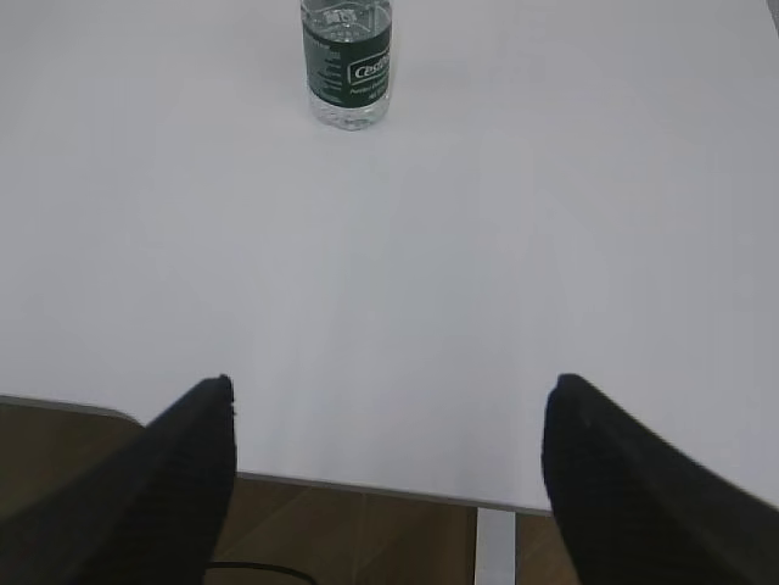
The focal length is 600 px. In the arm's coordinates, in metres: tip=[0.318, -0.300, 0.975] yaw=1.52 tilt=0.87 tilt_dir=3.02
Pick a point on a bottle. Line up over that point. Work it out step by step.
Bottle: pixel (348, 59)
Where the gripper would land: (347, 491)
Gap right in the image ≈ -0.005 m
Gap up in the image ≈ 0.252 m
Image right, in the arm's axes = (cos(yaw), sin(yaw)) = (cos(1.52), sin(1.52)) = (0.051, 0.999)
Image up, in the arm's axes = (-sin(yaw), cos(yaw)) = (-0.999, 0.051)
Move = gap right * image right + gap up * image up = -0.005 * (0.051, 0.999) + 0.252 * (-0.999, 0.051) = (-0.252, 0.008) m
Goal = tip + move = (0.318, -0.300) + (-0.252, 0.008) = (0.066, -0.292) m
Length of the move = sqrt((-0.252)^2 + 0.008^2) = 0.252 m
Lined up to begin with (within 0.02 m)? 0.252 >= 0.02, so no
